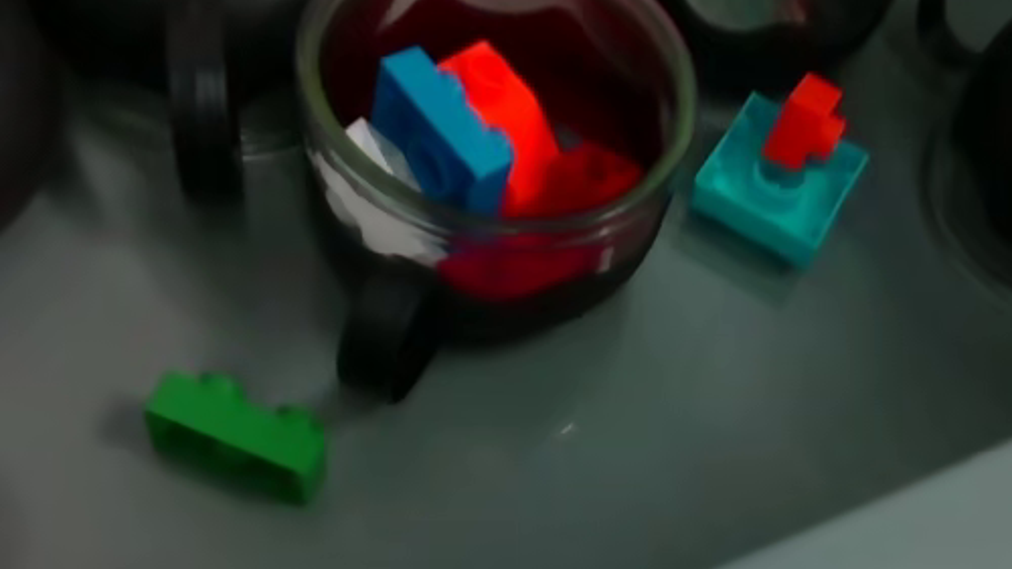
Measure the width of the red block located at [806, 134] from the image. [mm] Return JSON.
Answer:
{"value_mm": 15}
